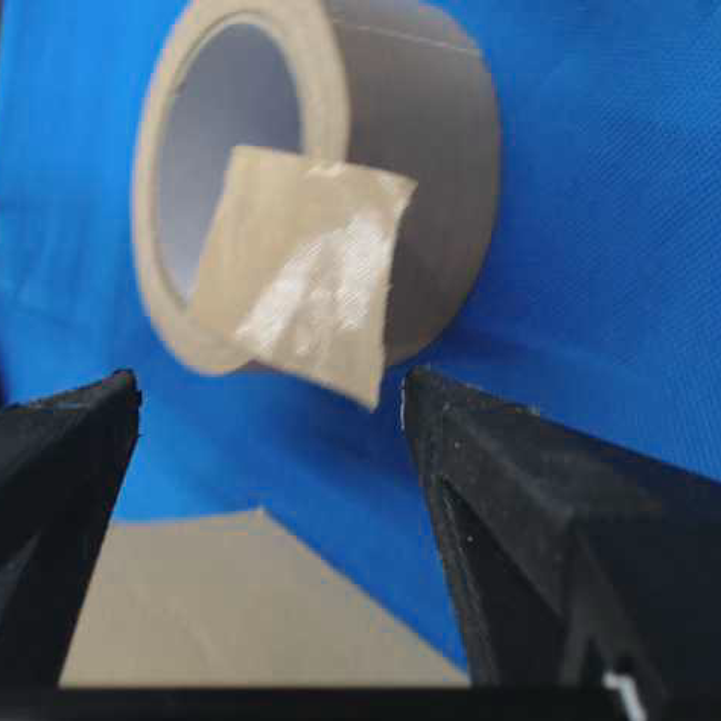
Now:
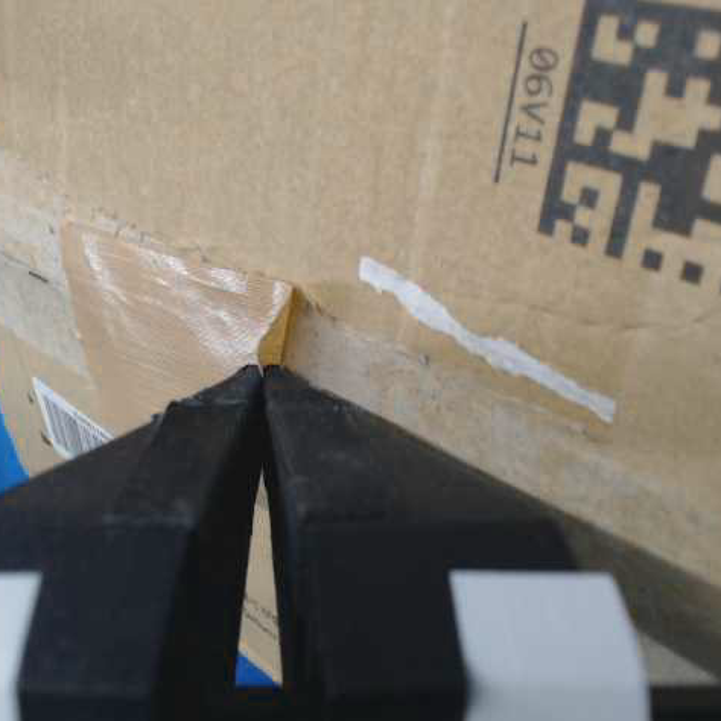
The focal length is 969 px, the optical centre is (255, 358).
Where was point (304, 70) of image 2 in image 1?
out of view
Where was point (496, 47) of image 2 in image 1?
out of view
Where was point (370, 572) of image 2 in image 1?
on the gripper
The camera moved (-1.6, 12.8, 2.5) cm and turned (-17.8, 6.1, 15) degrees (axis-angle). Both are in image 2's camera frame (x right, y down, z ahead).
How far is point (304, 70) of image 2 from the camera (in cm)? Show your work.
In image 1: out of view, so can't triangulate
Depth by eye ~ 14.0 cm
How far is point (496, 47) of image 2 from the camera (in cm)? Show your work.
In image 1: out of view, so can't triangulate
Depth by eye ~ 11.4 cm
